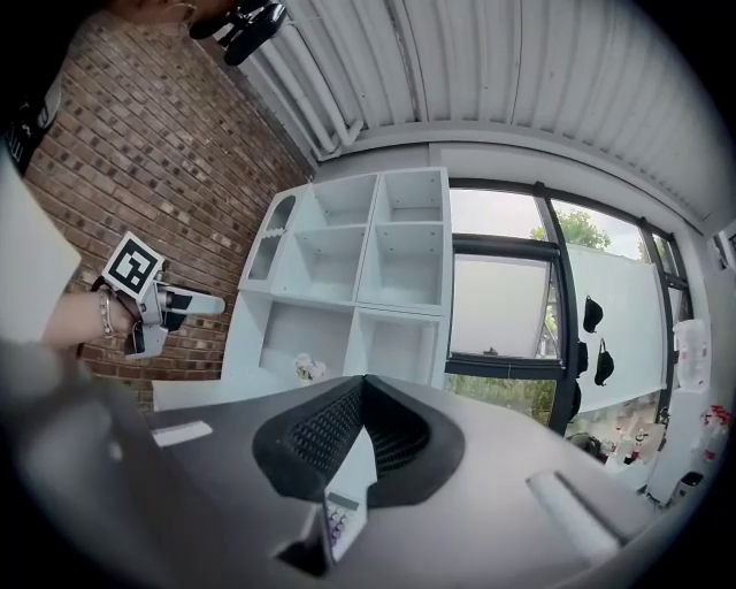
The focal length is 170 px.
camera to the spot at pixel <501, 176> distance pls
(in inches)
44in.

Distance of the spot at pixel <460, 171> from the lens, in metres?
It's 1.22m away.

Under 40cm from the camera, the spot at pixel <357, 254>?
no

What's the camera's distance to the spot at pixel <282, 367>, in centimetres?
Roughly 95cm from the viewpoint.

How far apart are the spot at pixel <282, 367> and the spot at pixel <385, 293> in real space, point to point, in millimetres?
roughly 764mm

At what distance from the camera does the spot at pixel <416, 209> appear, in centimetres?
The depth is 88cm.

